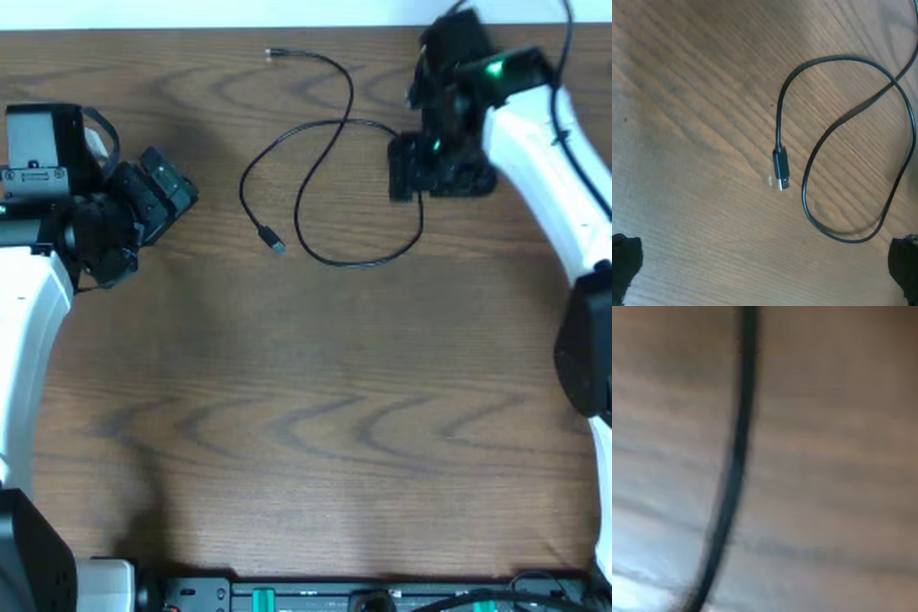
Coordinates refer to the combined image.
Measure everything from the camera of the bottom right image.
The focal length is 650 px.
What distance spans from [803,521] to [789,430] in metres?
0.02

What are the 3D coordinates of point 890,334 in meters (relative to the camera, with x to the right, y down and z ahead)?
(0.026, -0.027, 0.157)

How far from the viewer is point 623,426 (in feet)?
0.52

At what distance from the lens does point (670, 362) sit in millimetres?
156

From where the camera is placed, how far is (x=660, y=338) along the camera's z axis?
15.5cm

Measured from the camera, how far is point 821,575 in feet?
0.55

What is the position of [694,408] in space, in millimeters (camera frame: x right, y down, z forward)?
(-17, -12, 159)

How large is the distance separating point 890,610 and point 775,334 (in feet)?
0.24

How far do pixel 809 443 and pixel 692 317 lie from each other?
0.134ft

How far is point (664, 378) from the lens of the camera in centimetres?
15.7

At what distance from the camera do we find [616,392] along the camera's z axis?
157 millimetres

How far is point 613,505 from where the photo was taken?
0.536 ft

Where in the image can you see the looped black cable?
(740, 402)

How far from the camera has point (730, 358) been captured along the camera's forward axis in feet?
0.51

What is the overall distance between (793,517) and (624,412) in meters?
0.05
